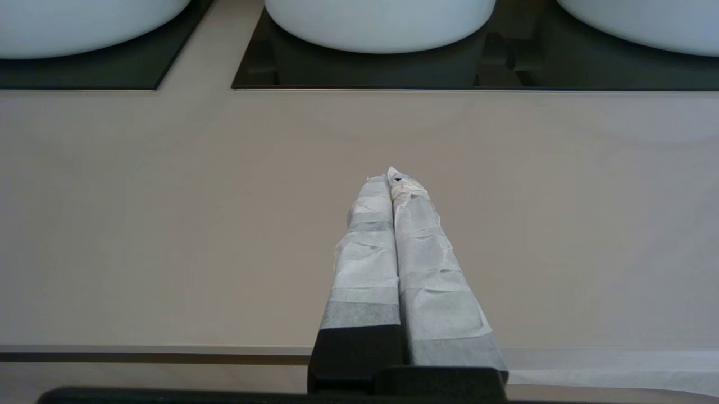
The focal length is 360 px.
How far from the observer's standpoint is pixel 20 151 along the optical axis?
333 millimetres

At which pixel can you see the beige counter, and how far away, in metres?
(169, 224), 0.279 metres

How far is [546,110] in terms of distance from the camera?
1.165 feet

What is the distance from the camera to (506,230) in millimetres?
270

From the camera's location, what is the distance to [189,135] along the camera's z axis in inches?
13.44

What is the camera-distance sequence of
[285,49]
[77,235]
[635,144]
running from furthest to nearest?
[285,49], [635,144], [77,235]

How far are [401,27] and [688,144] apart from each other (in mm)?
295

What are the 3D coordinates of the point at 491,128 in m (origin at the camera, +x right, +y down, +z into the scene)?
(0.123, -0.071, 0.341)

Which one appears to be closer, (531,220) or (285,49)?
(531,220)

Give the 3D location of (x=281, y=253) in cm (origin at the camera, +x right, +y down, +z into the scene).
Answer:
(-5.8, 3.7, 26.1)

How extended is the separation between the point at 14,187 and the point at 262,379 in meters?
0.282

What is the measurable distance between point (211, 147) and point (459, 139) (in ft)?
0.748

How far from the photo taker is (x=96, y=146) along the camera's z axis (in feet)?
1.099

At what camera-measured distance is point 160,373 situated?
21.4 centimetres

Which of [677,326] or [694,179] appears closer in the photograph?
[677,326]

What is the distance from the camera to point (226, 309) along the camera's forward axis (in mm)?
235

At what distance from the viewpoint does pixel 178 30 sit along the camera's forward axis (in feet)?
1.519

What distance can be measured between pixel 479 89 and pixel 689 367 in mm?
283
